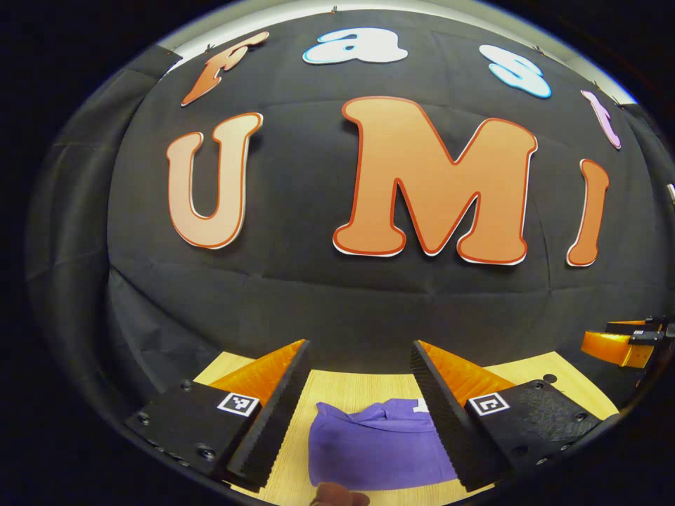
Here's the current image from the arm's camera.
Query: How far from the camera would you say pixel 356,118 is (centimeters)? Just the number.
Result: 31.0
Query: How far is pixel 494,394 from me, looking through this camera (centimeters)? Just the number.
Result: 5.0
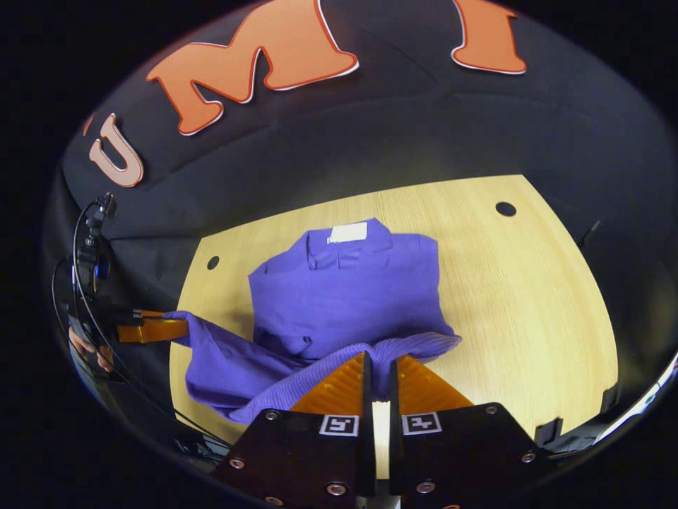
Query: How far from the camera would you say pixel 361,108 is (centimeters)? Just the number.
Result: 32.8
Query: How far is pixel 316,249 from me, looking through this camera (centimeters)? Just the number.
Result: 53.5
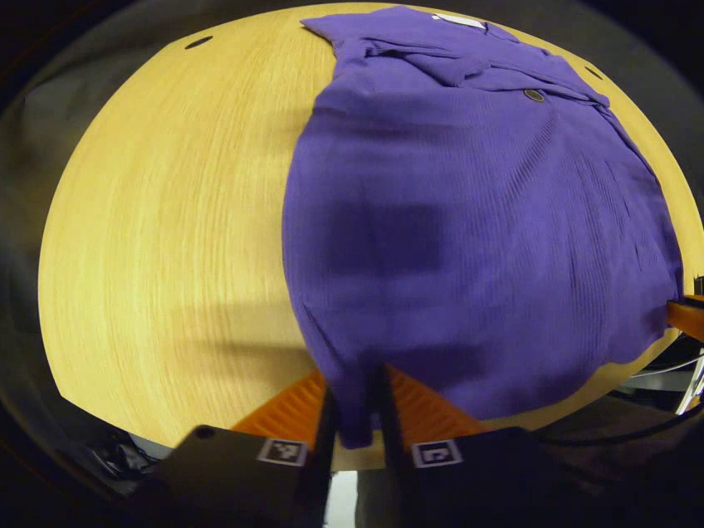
Query: How far from the camera would you say pixel 305,237 is (centimeters)? Just the number.
Result: 14.0
Query: How far is pixel 219,260 from me, looking through this camera (centimeters)? Just the number.
Result: 14.7
